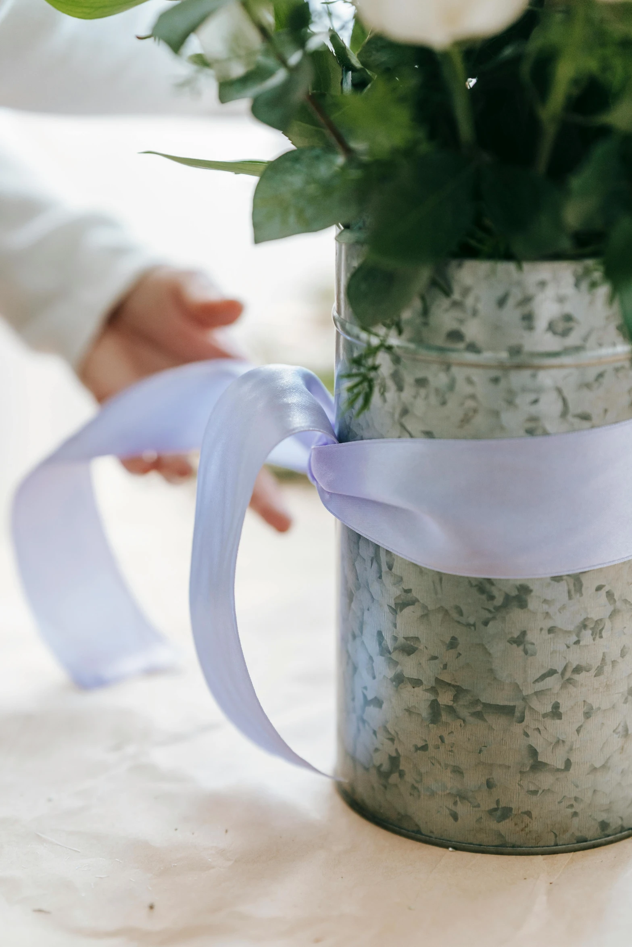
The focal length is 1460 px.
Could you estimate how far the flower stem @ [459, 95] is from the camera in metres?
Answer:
Around 0.490 m.
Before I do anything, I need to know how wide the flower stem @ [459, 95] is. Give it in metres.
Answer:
About 0.006 m across.
